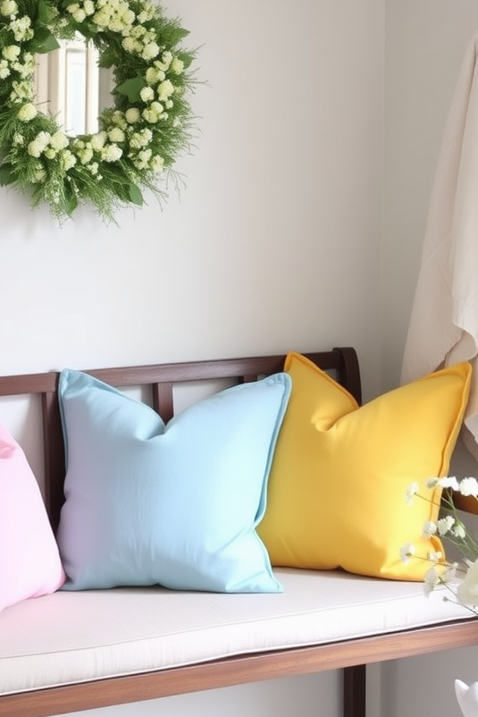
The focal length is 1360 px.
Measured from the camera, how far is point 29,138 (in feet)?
9.41

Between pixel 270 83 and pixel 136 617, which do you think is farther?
pixel 270 83

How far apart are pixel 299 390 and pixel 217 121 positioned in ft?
2.18

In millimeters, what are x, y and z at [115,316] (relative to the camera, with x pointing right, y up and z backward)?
(-283, 97, -3117)

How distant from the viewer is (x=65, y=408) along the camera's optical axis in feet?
9.69

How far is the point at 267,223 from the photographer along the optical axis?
3315 millimetres

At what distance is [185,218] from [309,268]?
0.37m

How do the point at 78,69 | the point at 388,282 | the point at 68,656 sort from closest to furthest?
1. the point at 68,656
2. the point at 78,69
3. the point at 388,282

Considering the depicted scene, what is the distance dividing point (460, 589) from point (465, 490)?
0.42 ft

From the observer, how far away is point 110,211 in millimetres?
3061

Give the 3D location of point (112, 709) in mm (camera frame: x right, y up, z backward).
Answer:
(-287, -793, -3062)

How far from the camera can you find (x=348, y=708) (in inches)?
134

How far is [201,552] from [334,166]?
1.11 metres

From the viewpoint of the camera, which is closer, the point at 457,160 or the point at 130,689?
the point at 130,689

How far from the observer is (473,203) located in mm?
3008

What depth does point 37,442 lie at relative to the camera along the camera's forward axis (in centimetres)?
301

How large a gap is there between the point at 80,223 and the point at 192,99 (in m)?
0.41

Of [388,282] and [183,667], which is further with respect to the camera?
[388,282]

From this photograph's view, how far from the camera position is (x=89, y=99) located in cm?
295

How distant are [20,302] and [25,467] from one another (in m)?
0.41

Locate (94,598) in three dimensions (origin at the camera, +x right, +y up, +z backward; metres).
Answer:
(-0.29, -0.49, -2.76)

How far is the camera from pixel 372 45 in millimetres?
3438

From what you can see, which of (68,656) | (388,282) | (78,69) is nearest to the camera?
(68,656)
